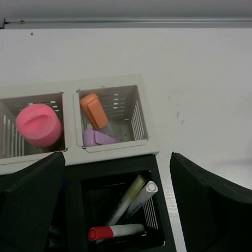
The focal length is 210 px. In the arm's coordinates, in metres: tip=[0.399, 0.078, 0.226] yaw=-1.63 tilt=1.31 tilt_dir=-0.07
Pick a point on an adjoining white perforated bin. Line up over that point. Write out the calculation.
Adjoining white perforated bin: at (71, 155)
Where the gripper would land: (115, 197)
Error right in the image ≈ -0.047 m
Error up in the image ≈ 0.027 m
Image right, in the arm's axes = (cos(yaw), sin(yaw)) = (cos(-1.63), sin(-1.63)) = (-0.059, -0.998)
Image up, in the arm's axes = (-sin(yaw), cos(yaw)) = (0.998, -0.059)
Move = error right * image right + error up * image up = -0.047 * (-0.059, -0.998) + 0.027 * (0.998, -0.059) = (0.030, 0.045) m
New position = tip + move = (0.399, 0.078) + (0.030, 0.045) = (0.429, 0.123) m
Distance to move = sqrt(0.030^2 + 0.045^2) = 0.054 m
Lined up before moving (within 0.02 m)? 0.054 >= 0.02, so no
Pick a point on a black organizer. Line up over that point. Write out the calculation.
Black organizer: at (166, 240)
Where the gripper would land: (115, 197)
Error right in the image ≈ 0.051 m
Error up in the image ≈ -0.056 m
Image right, in the arm's axes = (cos(yaw), sin(yaw)) = (cos(-1.63), sin(-1.63)) = (-0.059, -0.998)
Image up, in the arm's axes = (-sin(yaw), cos(yaw)) = (0.998, -0.059)
Move = error right * image right + error up * image up = 0.051 * (-0.059, -0.998) + (-0.056) * (0.998, -0.059) = (-0.059, -0.048) m
New position = tip + move = (0.399, 0.078) + (-0.059, -0.048) = (0.340, 0.030) m
Distance to move = sqrt((-0.059)^2 + (-0.048)^2) = 0.076 m
Lined up before moving (within 0.02 m)? 0.076 >= 0.02, so no
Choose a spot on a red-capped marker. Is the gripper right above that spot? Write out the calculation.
Red-capped marker: at (114, 232)
Where the gripper would land: (115, 197)
Error right in the image ≈ 0.000 m
Error up in the image ≈ -0.048 m
Image right, in the arm's axes = (cos(yaw), sin(yaw)) = (cos(-1.63), sin(-1.63)) = (-0.059, -0.998)
Image up, in the arm's axes = (-sin(yaw), cos(yaw)) = (0.998, -0.059)
Move = error right * image right + error up * image up = 0.000 * (-0.059, -0.998) + (-0.048) * (0.998, -0.059) = (-0.048, 0.003) m
New position = tip + move = (0.399, 0.078) + (-0.048, 0.003) = (0.351, 0.081) m
Distance to move = sqrt((-0.048)^2 + 0.003^2) = 0.048 m
Lined up (within 0.02 m)? 0.048 >= 0.02, so no
